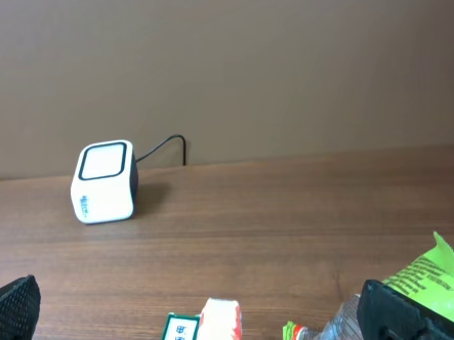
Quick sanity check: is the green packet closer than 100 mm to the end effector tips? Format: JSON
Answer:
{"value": false}
